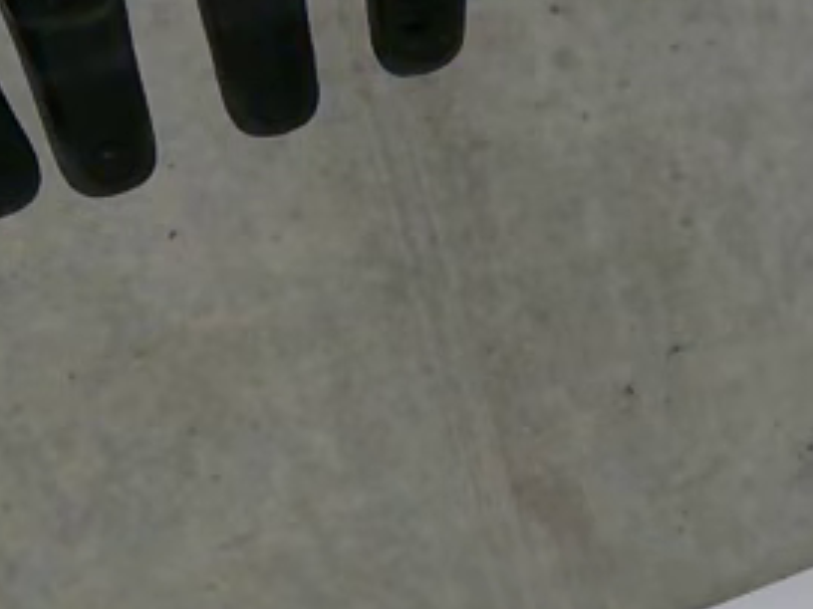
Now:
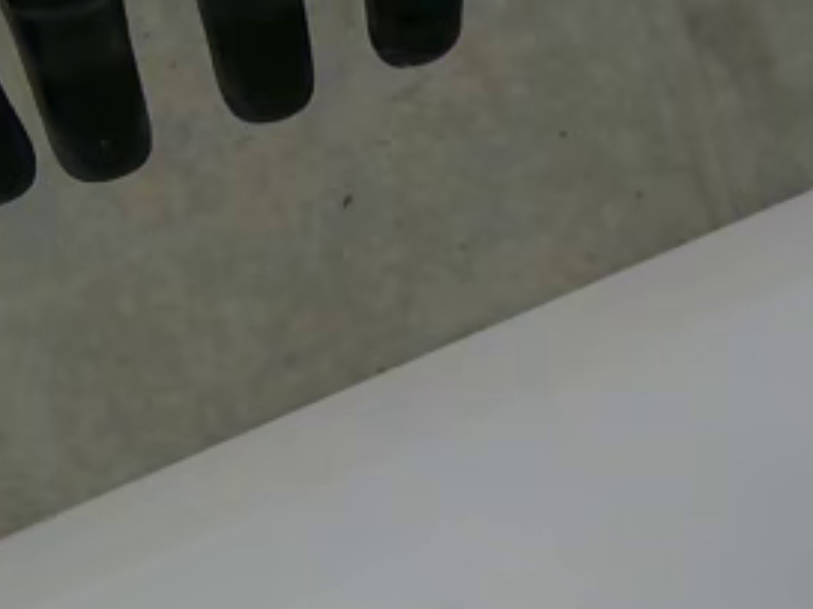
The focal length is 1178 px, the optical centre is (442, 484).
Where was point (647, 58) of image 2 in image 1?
[473, 518]
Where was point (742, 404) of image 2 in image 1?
out of view
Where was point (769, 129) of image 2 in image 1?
[585, 585]
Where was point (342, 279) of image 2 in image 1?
out of view
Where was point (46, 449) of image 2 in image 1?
out of view
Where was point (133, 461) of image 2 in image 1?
out of view
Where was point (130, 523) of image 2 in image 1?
out of view
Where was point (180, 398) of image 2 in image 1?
out of view
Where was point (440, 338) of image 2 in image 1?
out of view
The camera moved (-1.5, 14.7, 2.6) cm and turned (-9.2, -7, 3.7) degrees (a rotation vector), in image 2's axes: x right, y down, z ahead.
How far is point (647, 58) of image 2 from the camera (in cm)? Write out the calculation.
Match in image 1: (473, 518)
Lens distortion: small
With the camera's turn undone = (473, 518) rotated by (9.2, 7, -3.7) degrees = (615, 320)
Disparity in y = 320 − 58 = 262 px
Pixels from centre = 320 − 484 = -164 px
Depth = (focal length × move down − pixels from centre × move ahead) / disparity = (1178 × 14.7 − (-164) × 2.6) / 262 = (17316.6 − (-426.4)) / 262 = 17743 / 262 = 67.7 cm
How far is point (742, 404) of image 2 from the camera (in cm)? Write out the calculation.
Match in image 1: out of view, so can't triangulate
Estimated depth ≈ 48.1 cm
